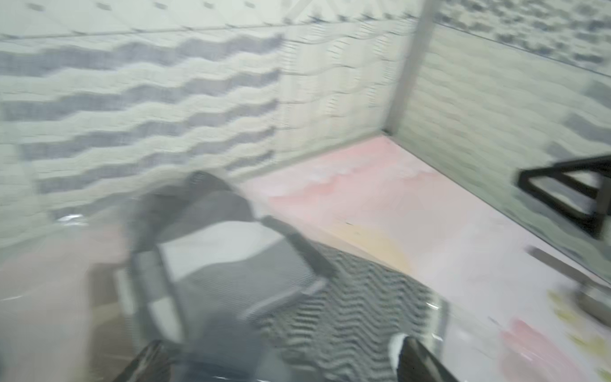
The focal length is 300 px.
Report the depth value at pixel (239,11).
around 45.5 cm
How much is the distance from pixel (385,129) to pixel (254,220)?
around 51.5 cm
In the actual world, pixel (87,108) is how far from pixel (359,138)?
around 58.0 cm
Give me the depth of pixel (394,68).
around 76.9 cm
i need the depth for pixel (359,138)
around 77.4 cm
I need to know which of pixel (504,31) and pixel (87,108) is farther from the camera.
pixel (504,31)
whats closer to the camera pixel (385,129) or pixel (254,220)
pixel (254,220)
